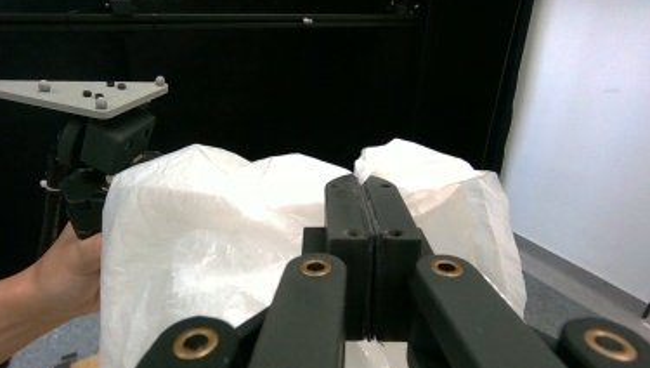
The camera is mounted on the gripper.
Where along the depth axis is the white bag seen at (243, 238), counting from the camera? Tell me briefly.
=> Depth: 139 mm.
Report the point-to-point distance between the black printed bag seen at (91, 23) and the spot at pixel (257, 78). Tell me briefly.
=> I don't see any black printed bag in this image.
